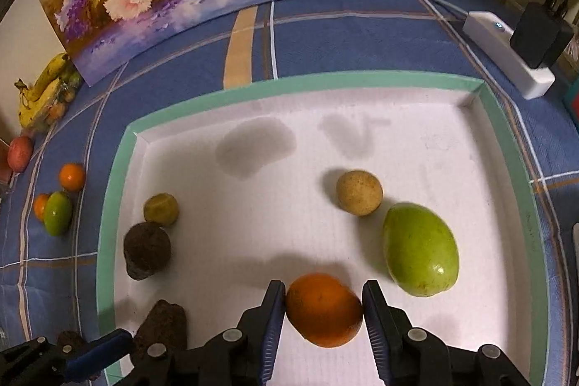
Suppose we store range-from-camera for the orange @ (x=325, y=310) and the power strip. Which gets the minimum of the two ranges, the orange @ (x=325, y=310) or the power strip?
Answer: the orange
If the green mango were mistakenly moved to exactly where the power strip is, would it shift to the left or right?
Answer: right
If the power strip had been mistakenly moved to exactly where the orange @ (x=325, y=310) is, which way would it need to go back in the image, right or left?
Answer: right
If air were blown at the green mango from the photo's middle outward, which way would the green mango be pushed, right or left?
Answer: right
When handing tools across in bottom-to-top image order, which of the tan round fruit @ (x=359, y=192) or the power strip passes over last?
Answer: the power strip
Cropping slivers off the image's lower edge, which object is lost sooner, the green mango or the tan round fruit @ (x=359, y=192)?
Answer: the green mango
